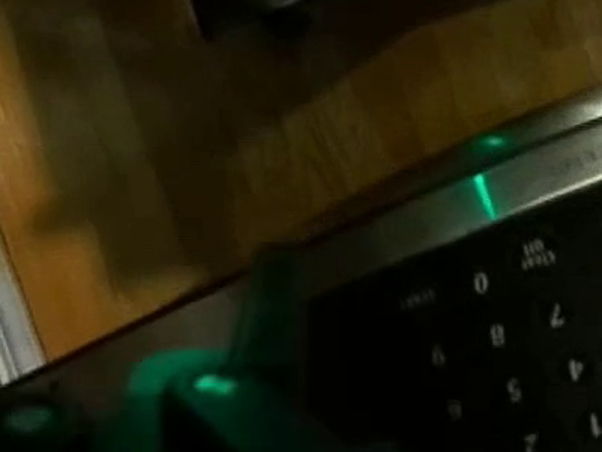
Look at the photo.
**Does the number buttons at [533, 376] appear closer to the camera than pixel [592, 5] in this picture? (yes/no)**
Yes.

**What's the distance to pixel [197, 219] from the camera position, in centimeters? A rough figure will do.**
The distance between the lens and pixel [197, 219] is 129 cm.

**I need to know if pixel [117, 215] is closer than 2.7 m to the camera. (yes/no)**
Yes.

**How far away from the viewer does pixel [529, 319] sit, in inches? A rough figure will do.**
Pixel [529, 319] has a depth from the camera of 14 in.

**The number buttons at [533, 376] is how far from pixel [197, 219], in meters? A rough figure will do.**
Going straight from pixel [197, 219] to the number buttons at [533, 376] covers 0.98 m.

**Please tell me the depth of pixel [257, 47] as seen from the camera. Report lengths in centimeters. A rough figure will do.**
The depth of pixel [257, 47] is 126 cm.

